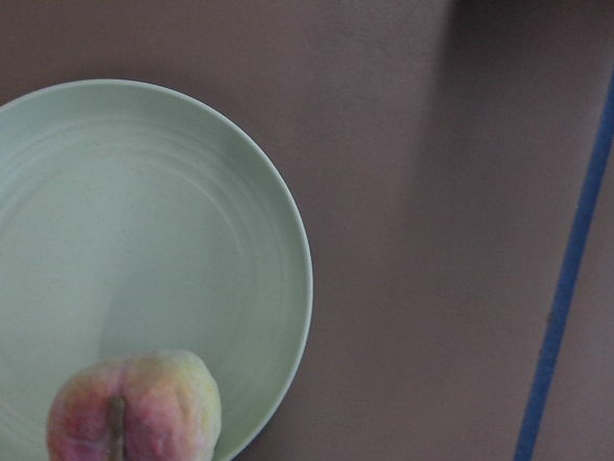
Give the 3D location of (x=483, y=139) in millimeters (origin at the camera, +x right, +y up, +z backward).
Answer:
(104, 54, -290)

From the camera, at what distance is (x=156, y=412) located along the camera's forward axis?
216 mm

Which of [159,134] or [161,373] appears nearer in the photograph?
[161,373]

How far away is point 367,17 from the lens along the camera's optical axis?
11.67 inches

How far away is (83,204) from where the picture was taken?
11.06 inches

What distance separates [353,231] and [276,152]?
0.07 metres

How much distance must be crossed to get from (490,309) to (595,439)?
3.67 inches

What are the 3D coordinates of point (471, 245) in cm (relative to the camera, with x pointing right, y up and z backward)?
(9.6, -0.9, -28.6)

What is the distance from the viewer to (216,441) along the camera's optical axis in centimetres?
24.7

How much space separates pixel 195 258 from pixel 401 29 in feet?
0.60

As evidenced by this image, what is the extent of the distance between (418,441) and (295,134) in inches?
7.51

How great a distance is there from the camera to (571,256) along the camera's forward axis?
285 millimetres

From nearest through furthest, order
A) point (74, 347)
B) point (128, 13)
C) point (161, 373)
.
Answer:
point (161, 373) < point (74, 347) < point (128, 13)

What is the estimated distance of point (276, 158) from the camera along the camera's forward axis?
0.29 meters

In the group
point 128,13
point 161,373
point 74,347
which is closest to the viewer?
point 161,373

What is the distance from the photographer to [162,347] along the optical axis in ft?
0.91

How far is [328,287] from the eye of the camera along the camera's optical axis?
28.5 cm

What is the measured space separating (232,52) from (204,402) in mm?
199

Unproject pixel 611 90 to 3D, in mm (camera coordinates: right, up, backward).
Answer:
(181, 83, -292)

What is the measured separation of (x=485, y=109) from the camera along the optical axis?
29.1 cm

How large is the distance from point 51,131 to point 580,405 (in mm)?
338

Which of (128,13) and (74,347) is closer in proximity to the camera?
(74,347)
